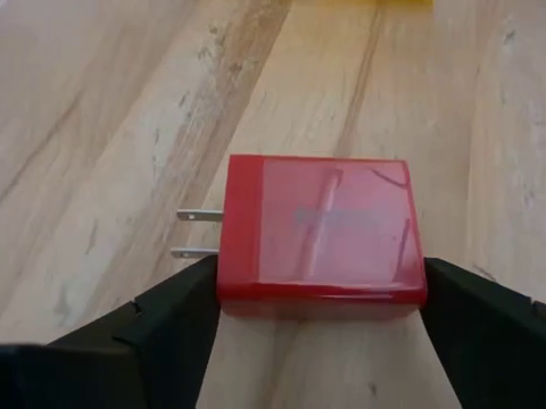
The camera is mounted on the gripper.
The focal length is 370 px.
Q: Next, the distance between point [502, 219] and the red plug block seen at [316, 232].
A. 3 in
B. 2 in
A: A.
Q: Next, the distance between point [288, 144] and point [63, 318].
A. 8 in
B. 2 in
C. 4 in
D. 18 in
A: C.
Q: Next, the distance between point [156, 56] and point [543, 149].
A. 7 in
B. 3 in
A: A.
Q: Next, the distance between point [148, 241] and point [446, 259].
A: 4 in
Q: Along the viewing direction, how far away is point [63, 318]?
A. 8 in
B. 13 in
C. 5 in
A: C.
Q: Which is at a greater distance from the camera, point [502, 219] or the red plug block seen at [316, 232]?
A. the red plug block seen at [316, 232]
B. point [502, 219]
A: B.
Q: How far away from the viewer does point [156, 56] sit?
A. 7 in
B. 14 in
C. 10 in
A: A.
